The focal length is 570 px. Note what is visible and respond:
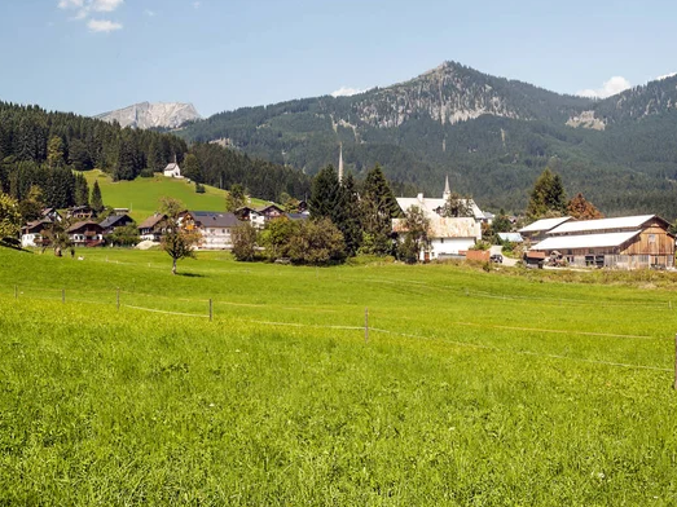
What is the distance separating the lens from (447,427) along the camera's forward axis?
1165cm

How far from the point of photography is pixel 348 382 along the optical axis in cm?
1470

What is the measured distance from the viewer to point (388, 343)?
21.4 m

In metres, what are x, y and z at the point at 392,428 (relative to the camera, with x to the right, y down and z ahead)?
(1.08, 3.49, 11.39)

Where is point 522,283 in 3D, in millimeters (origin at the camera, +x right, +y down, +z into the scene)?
(24007, 3990, 74785)

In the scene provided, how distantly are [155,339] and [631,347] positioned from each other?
19159 mm

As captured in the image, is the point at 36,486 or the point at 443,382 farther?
the point at 443,382

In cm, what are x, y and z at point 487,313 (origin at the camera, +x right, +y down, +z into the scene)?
(1136, 460, 4371)

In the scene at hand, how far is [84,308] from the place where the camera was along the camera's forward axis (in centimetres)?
2884

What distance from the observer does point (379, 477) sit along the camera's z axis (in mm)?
9108

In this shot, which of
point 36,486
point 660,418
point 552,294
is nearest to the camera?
point 36,486

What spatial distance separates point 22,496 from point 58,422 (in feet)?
9.20

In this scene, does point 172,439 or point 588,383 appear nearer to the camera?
point 172,439

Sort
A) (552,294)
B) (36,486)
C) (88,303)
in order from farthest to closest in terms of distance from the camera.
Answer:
1. (552,294)
2. (88,303)
3. (36,486)

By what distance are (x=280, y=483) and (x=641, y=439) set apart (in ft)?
24.4

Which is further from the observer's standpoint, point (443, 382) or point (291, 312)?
point (291, 312)

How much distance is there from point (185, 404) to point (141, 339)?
247 inches

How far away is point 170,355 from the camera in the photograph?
15.9 meters

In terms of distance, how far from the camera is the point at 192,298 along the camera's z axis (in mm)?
51451

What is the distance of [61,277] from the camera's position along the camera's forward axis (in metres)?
53.6

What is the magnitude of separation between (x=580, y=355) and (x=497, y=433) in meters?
12.8

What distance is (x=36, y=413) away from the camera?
35.4ft

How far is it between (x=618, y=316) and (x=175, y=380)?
40034 mm
